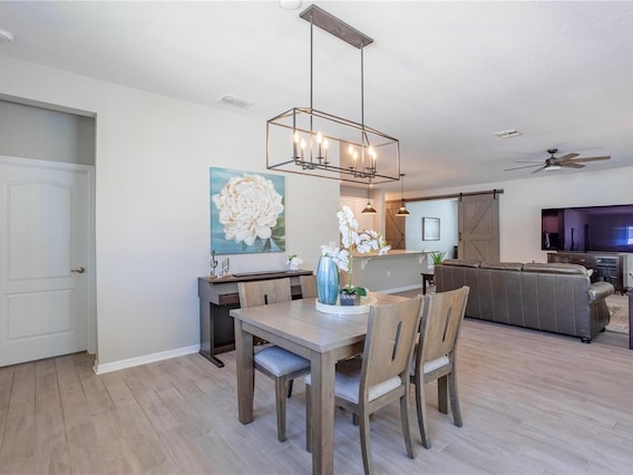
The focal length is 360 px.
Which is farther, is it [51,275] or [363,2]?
[51,275]

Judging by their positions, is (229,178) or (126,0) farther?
(229,178)

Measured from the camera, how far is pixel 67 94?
10.4 ft

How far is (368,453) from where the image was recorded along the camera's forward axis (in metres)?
1.75

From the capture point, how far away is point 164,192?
11.9ft

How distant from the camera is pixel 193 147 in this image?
3.79m

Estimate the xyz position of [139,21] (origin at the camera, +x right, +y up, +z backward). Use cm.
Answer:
(-114, 139, -235)

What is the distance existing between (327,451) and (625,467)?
1594 mm

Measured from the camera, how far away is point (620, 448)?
78.2 inches

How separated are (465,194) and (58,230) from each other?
337 inches

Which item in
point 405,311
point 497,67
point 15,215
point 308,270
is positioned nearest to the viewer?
point 405,311

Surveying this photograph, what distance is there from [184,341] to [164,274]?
2.42 feet

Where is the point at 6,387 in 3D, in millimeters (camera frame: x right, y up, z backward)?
(-2481, -1201, -2956)

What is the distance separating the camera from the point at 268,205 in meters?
4.25

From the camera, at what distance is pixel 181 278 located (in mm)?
3741

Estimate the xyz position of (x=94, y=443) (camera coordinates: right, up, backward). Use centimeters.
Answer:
(-131, -122, -217)

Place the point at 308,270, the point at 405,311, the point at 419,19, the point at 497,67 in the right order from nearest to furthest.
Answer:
the point at 405,311 < the point at 419,19 < the point at 497,67 < the point at 308,270

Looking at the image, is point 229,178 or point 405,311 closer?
point 405,311

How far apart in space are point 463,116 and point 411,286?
4653mm

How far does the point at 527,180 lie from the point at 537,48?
21.2 ft

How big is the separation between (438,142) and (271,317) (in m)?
4.04

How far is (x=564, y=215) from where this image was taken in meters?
7.51

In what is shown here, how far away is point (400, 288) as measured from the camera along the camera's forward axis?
25.3 feet
